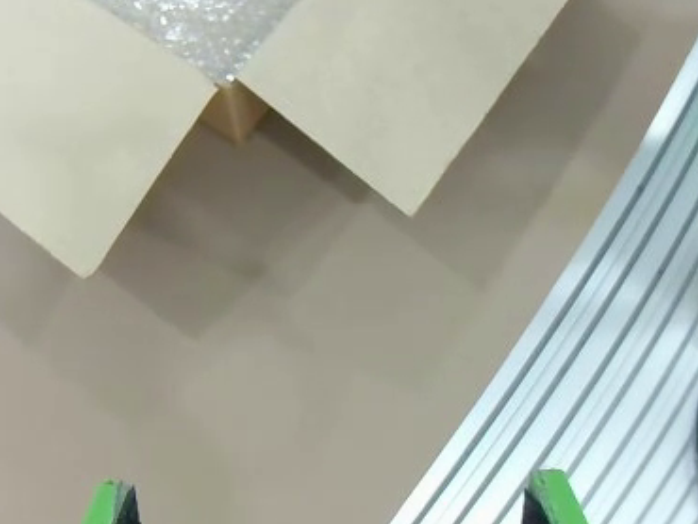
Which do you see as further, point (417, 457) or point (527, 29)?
point (417, 457)

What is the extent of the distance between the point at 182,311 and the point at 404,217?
157 millimetres

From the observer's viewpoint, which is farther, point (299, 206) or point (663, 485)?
point (663, 485)

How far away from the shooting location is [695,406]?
1.957 ft

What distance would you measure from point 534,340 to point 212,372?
0.992 feet

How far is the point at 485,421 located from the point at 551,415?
63mm

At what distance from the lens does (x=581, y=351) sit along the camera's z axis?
0.59 m

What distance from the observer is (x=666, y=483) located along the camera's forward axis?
58.1cm

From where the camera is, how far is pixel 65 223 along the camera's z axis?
35.4 cm

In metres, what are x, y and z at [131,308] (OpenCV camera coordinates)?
(-0.141, 0.029, 0.428)

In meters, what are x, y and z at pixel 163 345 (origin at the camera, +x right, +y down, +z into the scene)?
(-0.119, 0.053, 0.426)

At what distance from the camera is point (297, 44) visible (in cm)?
34.7

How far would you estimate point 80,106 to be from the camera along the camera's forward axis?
352 millimetres

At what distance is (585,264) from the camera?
23.99 inches

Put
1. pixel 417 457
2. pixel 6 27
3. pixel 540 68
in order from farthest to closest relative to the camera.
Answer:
pixel 540 68 > pixel 417 457 > pixel 6 27

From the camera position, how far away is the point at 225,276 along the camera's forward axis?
43.5 centimetres

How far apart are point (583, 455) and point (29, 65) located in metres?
0.54

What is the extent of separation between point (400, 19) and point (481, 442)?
14.38 inches

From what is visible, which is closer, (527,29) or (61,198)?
(61,198)

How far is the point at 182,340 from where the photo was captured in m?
0.43

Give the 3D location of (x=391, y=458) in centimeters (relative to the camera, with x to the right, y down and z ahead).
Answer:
(2.8, 12.5, 42.4)

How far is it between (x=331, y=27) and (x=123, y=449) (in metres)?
0.29

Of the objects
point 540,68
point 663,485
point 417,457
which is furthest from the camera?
point 663,485
